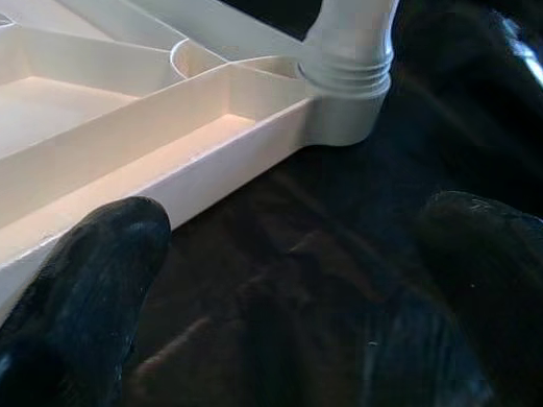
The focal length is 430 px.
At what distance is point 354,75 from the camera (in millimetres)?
220

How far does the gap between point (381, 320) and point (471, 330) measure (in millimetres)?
79

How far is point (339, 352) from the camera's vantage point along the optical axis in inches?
5.91

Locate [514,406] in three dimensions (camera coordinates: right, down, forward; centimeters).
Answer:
(3.9, 3.3, 7.0)

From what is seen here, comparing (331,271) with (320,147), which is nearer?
(331,271)

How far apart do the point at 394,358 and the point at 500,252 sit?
0.088 m

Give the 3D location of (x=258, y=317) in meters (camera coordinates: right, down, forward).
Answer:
(-0.005, 0.042, 0.158)

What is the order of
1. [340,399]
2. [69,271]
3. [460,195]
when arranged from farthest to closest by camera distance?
[340,399] → [460,195] → [69,271]

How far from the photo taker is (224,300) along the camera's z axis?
16.1cm

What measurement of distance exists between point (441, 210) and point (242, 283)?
9.3 cm

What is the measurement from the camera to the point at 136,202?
90mm

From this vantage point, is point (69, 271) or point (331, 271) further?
point (331, 271)

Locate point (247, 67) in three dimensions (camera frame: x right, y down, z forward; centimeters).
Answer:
(-1.3, -7.6, 23.5)

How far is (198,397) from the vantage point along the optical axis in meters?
0.137

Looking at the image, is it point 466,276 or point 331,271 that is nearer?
point 466,276

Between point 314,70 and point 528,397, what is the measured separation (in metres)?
0.189

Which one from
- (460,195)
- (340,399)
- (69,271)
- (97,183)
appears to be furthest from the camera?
(97,183)

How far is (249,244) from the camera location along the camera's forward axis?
0.596ft

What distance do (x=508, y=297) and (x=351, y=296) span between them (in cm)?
9.4

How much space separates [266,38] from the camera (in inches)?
10.18

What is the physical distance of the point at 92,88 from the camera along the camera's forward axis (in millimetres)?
245

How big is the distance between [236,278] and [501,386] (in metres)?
0.109

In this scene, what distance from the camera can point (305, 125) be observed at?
22.8cm
